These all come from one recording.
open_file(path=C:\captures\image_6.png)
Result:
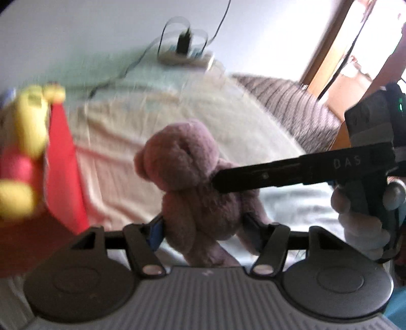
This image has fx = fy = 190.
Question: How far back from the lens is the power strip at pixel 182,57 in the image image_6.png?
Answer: about 19.6 in

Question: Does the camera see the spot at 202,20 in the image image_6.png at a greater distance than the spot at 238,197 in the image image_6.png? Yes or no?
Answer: yes

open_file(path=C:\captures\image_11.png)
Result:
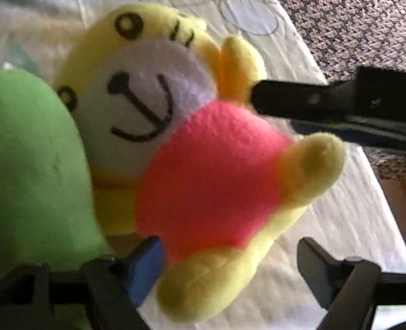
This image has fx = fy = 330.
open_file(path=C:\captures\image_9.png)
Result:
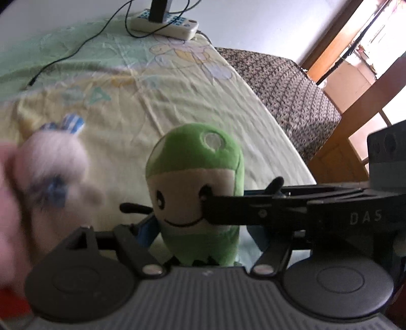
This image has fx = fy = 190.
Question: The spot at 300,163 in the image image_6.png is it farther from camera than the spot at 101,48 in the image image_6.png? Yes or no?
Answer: no

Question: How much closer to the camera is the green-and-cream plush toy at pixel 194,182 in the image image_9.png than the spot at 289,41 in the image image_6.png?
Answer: 27.5 in

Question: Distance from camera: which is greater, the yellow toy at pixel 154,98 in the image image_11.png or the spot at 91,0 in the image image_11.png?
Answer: the spot at 91,0 in the image image_11.png

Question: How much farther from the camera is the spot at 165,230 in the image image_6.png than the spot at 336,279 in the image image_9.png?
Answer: 2.8 in

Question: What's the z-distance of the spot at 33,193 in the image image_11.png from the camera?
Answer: about 5.0 in

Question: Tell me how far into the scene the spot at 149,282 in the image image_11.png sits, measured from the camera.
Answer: about 4.6 in

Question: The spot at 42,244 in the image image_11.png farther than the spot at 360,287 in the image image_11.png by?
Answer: about 1.9 in

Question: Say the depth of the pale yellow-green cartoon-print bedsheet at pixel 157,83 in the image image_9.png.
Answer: about 10.8 in

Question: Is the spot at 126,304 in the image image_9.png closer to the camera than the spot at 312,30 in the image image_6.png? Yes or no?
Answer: yes

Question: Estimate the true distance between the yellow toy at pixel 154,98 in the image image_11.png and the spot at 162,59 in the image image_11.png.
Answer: about 0.8 in

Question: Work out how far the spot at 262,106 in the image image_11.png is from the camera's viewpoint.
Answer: about 5.9 in

